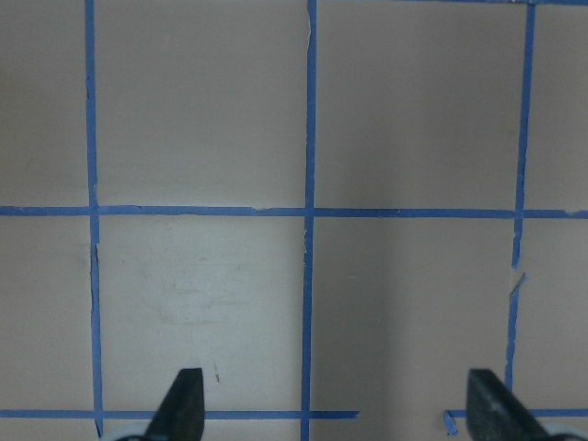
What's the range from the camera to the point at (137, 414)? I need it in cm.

50.5 centimeters

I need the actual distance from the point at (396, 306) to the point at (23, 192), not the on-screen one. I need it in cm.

43.9 centimeters

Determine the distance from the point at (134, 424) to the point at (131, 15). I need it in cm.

46.2 centimeters

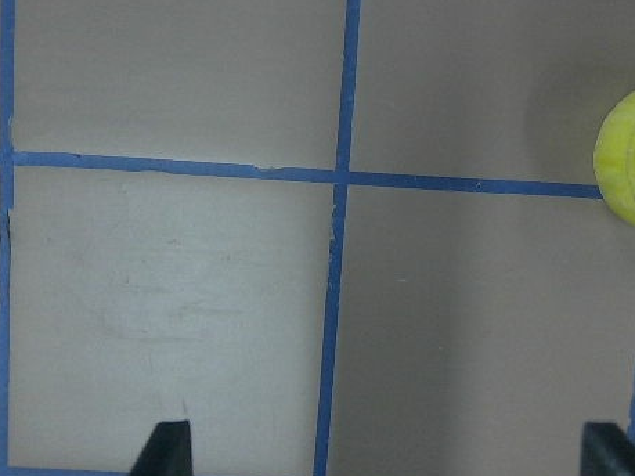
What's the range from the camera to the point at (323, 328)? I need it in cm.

48.5 centimeters

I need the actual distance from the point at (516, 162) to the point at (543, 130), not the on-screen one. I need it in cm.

3.0 centimeters

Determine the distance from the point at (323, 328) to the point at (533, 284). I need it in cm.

16.2 centimeters

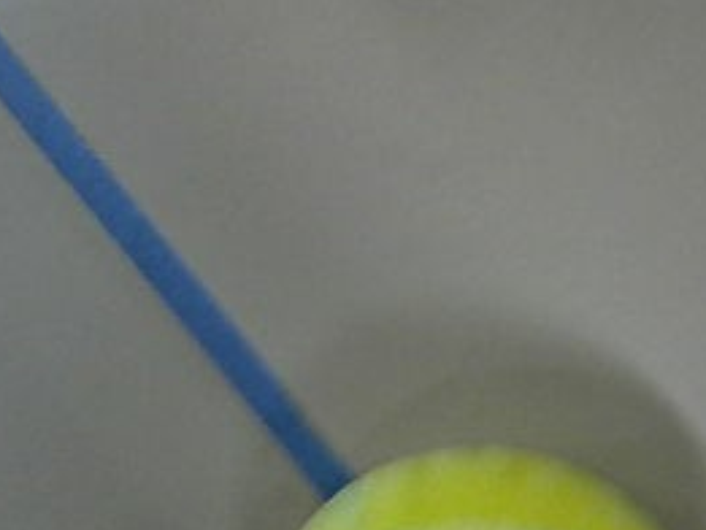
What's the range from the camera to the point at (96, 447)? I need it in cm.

31.6 centimeters

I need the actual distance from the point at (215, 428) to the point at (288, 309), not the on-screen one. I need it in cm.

3.5 centimeters

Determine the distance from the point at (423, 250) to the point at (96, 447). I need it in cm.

9.5 centimeters

